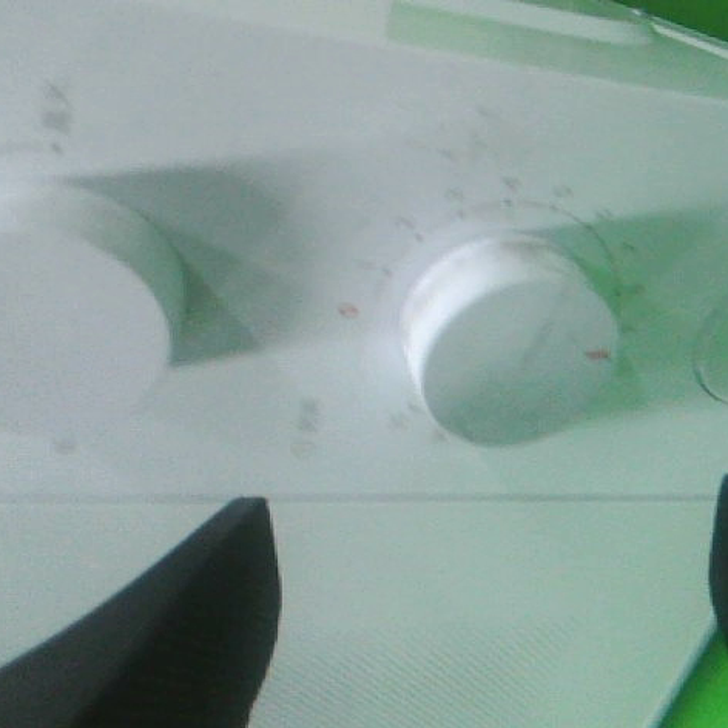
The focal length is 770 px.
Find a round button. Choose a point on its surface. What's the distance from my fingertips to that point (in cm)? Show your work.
Where the fingertips would meet: at (476, 542), depth ≈ 12.0 cm
Round button: at (82, 281), depth ≈ 10.9 cm
Ahead = object depth − fingertip depth = 10.9 − 12.0 = -1.1 cm
Right of the fingertips ≈ -5.5 cm
Down from the fingertips ≈ -4.0 cm
Straight-line distance = √(ahead² + right² + down²) = √((-1.1)² + (-5.5)² + (-4.0)²) = 6.9 cm
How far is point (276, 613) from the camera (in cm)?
11.8
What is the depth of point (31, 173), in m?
0.112
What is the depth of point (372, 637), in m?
0.189
